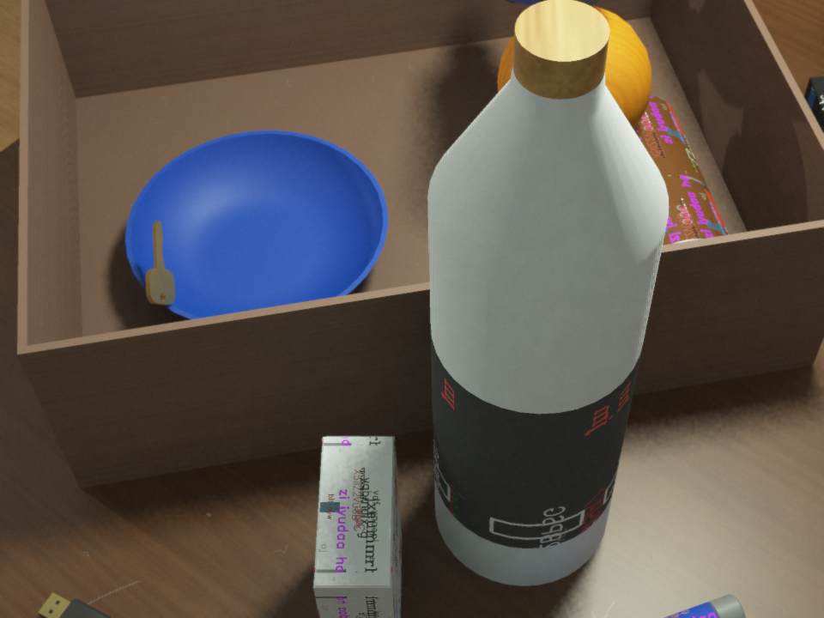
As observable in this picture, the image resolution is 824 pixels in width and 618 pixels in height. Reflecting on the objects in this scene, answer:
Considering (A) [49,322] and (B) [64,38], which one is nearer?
(A) [49,322]

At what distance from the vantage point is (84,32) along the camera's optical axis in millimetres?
800

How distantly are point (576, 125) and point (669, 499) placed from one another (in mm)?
293

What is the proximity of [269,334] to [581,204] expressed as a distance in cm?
20.9

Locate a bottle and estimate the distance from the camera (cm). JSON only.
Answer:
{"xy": [539, 304], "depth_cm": 44.6}

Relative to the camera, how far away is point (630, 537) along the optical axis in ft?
2.093

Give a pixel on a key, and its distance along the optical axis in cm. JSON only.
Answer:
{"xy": [160, 276], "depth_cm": 68.5}

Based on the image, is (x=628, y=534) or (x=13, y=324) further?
(x=13, y=324)

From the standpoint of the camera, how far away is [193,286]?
0.732 metres

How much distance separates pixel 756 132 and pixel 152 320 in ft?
1.174

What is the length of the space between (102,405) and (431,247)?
0.713 feet

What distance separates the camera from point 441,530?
637 mm

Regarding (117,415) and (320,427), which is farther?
(320,427)

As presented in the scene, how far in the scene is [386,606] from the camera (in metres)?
0.533

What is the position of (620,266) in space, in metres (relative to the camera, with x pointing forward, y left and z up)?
(0.441, -0.072, 0.015)

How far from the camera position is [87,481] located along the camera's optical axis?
2.165 feet

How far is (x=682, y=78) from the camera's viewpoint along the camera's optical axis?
0.826m

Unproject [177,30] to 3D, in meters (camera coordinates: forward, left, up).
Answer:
(0.812, 0.150, 0.178)

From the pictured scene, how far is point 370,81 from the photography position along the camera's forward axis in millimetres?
842
